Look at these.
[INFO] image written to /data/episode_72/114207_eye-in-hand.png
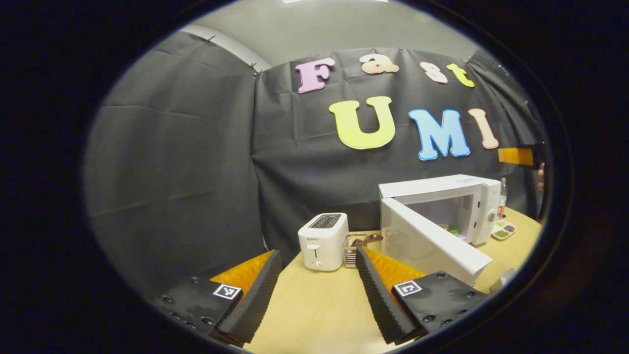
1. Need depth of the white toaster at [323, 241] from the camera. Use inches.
The depth is 17.2 in.
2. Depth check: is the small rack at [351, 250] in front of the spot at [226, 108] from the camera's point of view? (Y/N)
Y
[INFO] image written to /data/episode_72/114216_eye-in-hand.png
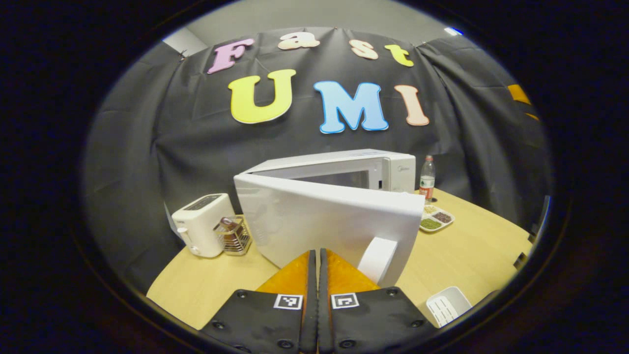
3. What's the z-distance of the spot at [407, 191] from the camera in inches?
Roughly 14.1 in from the viewpoint.
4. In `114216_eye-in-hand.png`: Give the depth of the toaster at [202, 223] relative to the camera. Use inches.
It's 13.8 in away.
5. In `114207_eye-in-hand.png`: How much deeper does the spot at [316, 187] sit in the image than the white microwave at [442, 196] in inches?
My estimate is 18.6 in.
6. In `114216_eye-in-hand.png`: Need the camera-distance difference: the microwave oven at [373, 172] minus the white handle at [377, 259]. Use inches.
Looks like 10.0 in.
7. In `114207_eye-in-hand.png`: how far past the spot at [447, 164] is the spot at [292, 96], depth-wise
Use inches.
11.1 in.
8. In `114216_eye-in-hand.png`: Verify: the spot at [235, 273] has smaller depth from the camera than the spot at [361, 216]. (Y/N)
N
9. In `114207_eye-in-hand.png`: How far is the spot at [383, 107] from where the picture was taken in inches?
Roughly 28.3 in from the viewpoint.
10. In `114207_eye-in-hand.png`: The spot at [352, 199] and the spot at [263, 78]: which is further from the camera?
The spot at [263, 78] is farther.
